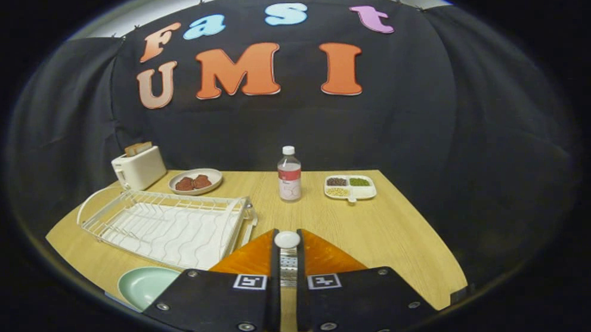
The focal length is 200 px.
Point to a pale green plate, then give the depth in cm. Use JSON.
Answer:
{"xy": [145, 285], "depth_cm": 20.0}

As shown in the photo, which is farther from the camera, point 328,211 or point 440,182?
point 440,182

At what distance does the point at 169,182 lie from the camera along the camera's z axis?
0.584m

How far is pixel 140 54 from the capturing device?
598 mm

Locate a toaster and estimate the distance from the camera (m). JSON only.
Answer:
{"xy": [138, 168], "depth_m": 0.525}

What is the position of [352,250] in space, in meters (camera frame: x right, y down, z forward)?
(0.122, 0.200, 0.362)

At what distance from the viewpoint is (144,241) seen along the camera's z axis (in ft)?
1.050

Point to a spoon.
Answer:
(286,239)

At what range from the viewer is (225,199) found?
43.1 cm

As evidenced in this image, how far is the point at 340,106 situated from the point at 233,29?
583mm

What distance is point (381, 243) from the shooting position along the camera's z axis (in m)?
0.369

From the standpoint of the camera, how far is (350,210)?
0.493 metres

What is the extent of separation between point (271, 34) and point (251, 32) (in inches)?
3.36

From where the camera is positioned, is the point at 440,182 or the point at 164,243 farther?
the point at 440,182

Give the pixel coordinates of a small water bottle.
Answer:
[289, 174]

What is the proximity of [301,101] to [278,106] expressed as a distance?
0.094 metres

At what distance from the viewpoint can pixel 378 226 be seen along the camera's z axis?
42.5 cm

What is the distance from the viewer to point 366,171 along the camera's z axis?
0.710m

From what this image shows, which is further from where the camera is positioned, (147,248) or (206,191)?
(206,191)

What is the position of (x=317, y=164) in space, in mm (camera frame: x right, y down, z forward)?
(92, -8, 811)

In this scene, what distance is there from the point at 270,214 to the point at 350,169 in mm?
465

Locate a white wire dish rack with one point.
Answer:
[169,226]
